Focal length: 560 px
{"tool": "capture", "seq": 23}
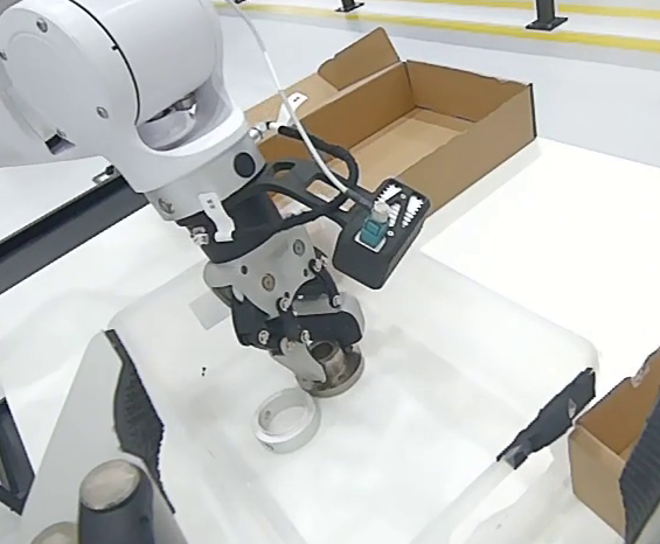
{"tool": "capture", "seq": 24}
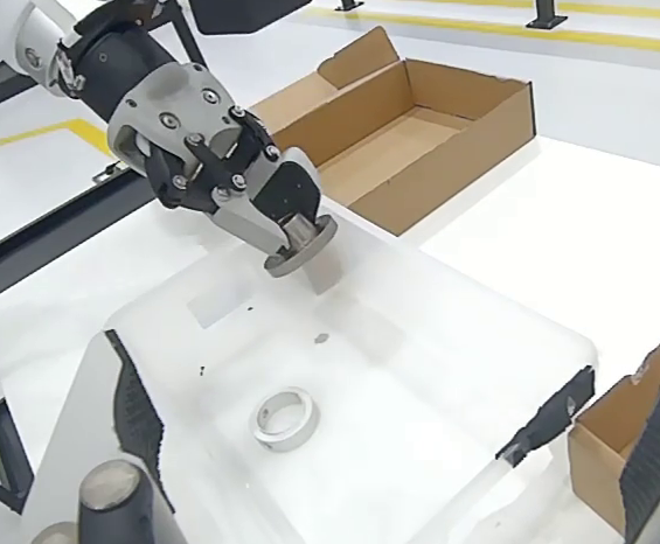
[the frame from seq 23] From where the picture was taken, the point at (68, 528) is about 8.3 centimetres away.
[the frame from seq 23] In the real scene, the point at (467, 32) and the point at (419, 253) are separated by 267.3 centimetres, point to point.
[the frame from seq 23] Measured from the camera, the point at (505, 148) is 60.7 centimetres away.
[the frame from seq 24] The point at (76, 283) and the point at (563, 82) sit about 193.5 centimetres from each other.
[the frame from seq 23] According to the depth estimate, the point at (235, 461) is 42.1 centimetres from the camera.
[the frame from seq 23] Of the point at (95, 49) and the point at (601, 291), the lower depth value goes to the point at (95, 49).
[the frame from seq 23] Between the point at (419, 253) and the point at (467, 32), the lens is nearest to the point at (419, 253).
